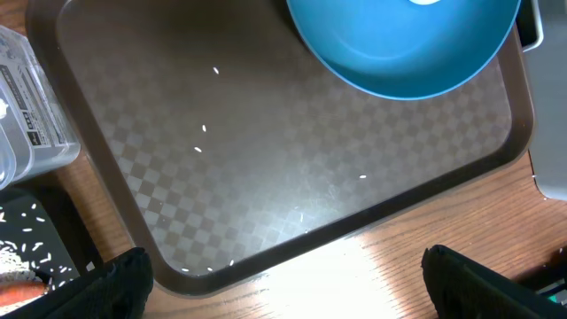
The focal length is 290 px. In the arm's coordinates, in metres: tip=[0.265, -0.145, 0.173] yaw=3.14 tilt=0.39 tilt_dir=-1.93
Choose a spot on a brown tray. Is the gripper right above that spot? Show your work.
Brown tray: at (239, 194)
Spot straight below the gripper: (257, 178)
Error right in the image ≈ -0.017 m
Error up in the image ≈ -0.015 m
Image right, in the arm's axes = (cos(yaw), sin(yaw)) = (cos(3.14), sin(3.14)) = (-1.000, 0.002)
Image up, in the arm's axes = (-sin(yaw), cos(yaw)) = (-0.002, -1.000)
Move = error right × image right + error up × image up = -0.017 × (-1.000, 0.002) + (-0.015) × (-0.002, -1.000) = (0.017, 0.015) m
Target = tip + move = (0.265, -0.145) + (0.017, 0.015) = (0.282, -0.130) m
Distance to move = √(0.017² + 0.015²) = 0.023 m
Lined up (within 0.02 m)? 0.023 ≥ 0.02, so no
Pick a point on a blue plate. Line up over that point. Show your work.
Blue plate: at (406, 49)
Spot straight below the gripper: (257, 178)
Error right in the image ≈ 0.143 m
Error up in the image ≈ 0.125 m
Image right, in the arm's axes = (cos(yaw), sin(yaw)) = (cos(3.14), sin(3.14)) = (-1.000, 0.002)
Image up, in the arm's axes = (-sin(yaw), cos(yaw)) = (-0.002, -1.000)
Move = error right × image right + error up × image up = 0.143 × (-1.000, 0.002) + 0.125 × (-0.002, -1.000) = (-0.143, -0.125) m
Target = tip + move = (0.265, -0.145) + (-0.143, -0.125) = (0.122, -0.270) m
Distance to move = √((-0.143)² + (-0.125)²) = 0.190 m
Lined up before moving (within 0.02 m)? 0.190 ≥ 0.02, so no
